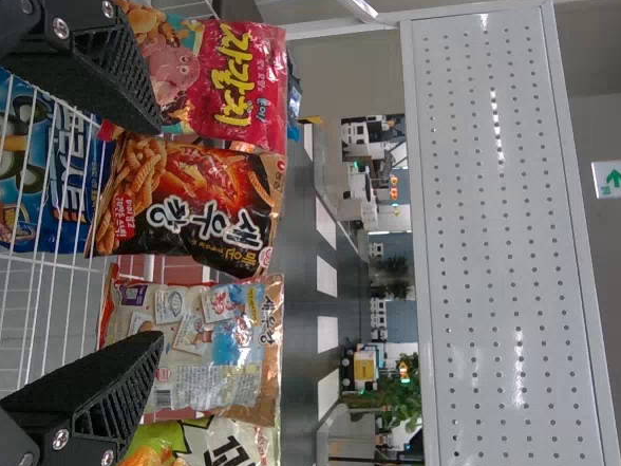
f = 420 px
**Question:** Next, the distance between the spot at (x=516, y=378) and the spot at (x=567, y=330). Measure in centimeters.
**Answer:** About 7.6 cm apart.

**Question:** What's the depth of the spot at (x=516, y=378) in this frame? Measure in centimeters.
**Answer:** 43.5 cm from the camera.

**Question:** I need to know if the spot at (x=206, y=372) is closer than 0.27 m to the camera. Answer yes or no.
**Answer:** No.

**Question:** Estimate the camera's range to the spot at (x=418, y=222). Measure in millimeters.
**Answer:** Maybe 485 mm.

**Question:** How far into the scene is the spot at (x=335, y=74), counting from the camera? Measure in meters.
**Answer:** Its depth is about 2.236 m.

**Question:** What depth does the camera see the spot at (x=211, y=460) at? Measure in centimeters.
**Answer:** It's about 43.6 cm away.

